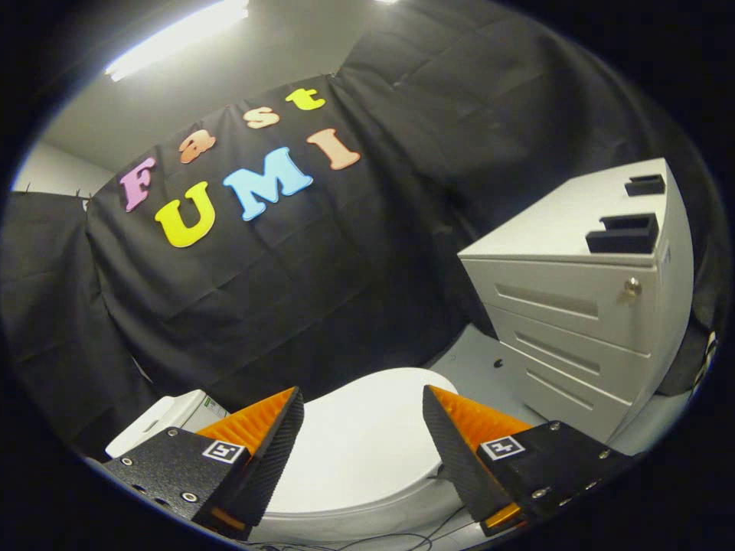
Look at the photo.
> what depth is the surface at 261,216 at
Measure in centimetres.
About 101.0 centimetres.
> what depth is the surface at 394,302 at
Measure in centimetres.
About 113.3 centimetres.
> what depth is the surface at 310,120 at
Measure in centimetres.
About 110.4 centimetres.
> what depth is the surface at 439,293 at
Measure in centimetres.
About 121.2 centimetres.
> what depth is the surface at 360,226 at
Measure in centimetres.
About 111.3 centimetres.
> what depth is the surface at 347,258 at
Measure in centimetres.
About 108.7 centimetres.
